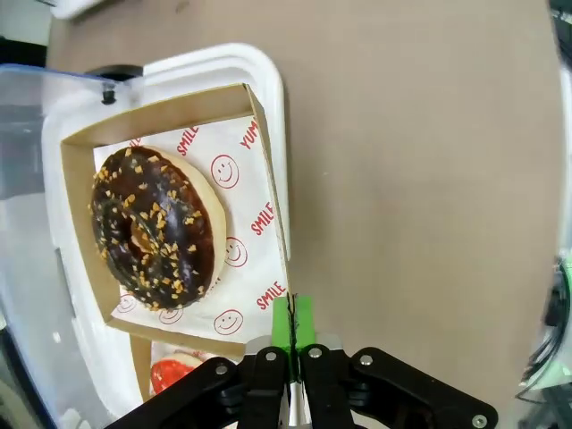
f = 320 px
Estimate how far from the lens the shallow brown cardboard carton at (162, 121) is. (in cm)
Around 15.9 cm.

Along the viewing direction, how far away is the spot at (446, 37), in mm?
Around 214 mm.

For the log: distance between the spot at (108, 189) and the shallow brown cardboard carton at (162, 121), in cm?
Around 4.7 cm.

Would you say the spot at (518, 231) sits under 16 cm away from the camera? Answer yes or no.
No.

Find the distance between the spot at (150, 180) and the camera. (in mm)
Around 148 mm.

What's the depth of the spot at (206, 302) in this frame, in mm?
Around 182 mm.

